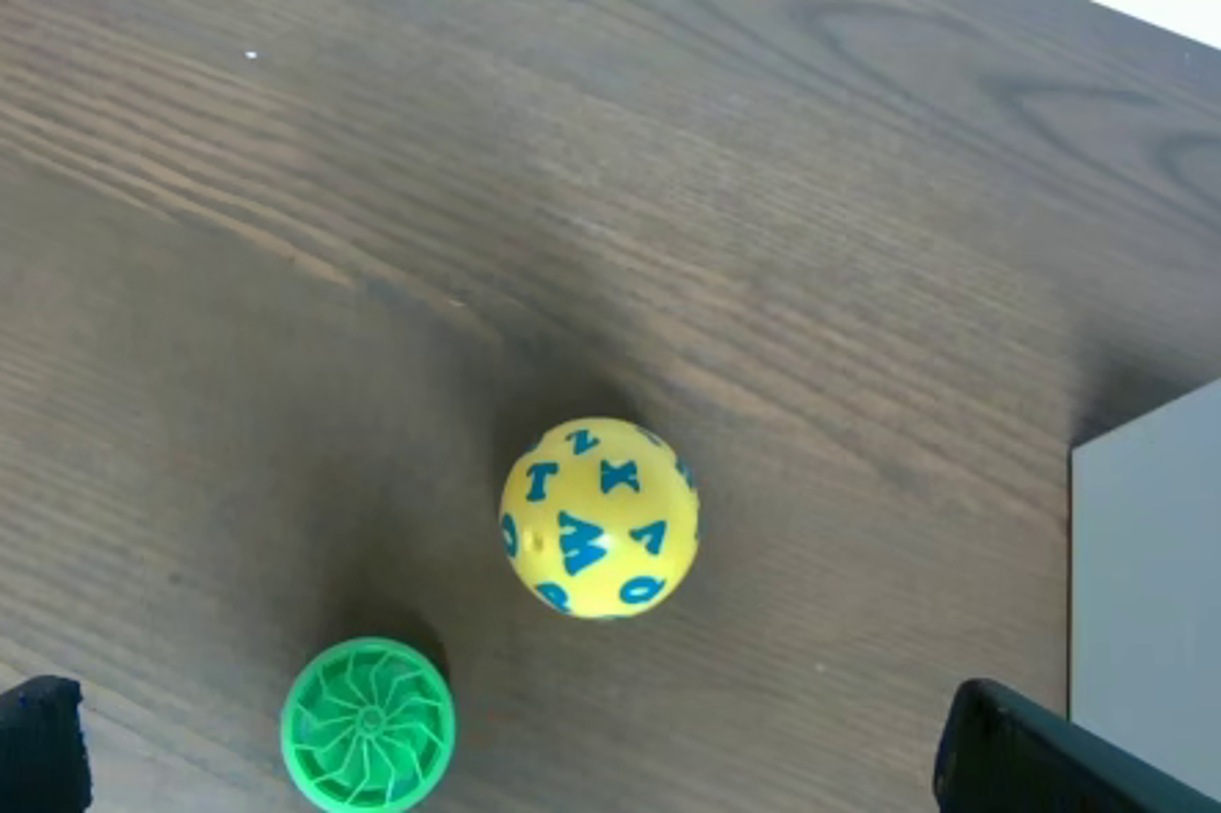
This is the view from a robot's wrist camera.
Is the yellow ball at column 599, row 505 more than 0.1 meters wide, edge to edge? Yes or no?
no
